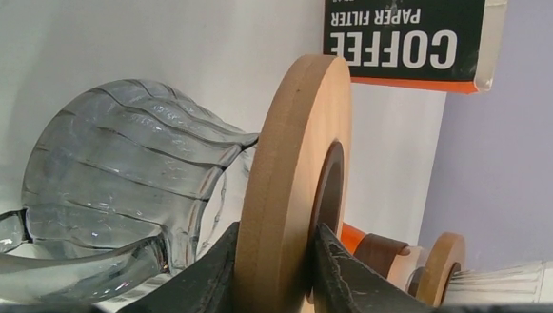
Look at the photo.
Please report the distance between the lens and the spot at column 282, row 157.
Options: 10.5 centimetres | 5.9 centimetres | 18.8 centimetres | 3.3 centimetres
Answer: 10.5 centimetres
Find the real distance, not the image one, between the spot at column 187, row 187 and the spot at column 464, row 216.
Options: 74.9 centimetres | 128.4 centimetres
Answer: 74.9 centimetres
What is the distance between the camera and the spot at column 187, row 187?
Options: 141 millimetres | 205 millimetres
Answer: 141 millimetres
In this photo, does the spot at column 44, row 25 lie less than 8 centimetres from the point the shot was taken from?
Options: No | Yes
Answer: No
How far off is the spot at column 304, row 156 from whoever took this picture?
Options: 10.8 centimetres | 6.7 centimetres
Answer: 10.8 centimetres
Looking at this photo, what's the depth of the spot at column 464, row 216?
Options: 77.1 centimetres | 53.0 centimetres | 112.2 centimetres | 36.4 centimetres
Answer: 77.1 centimetres
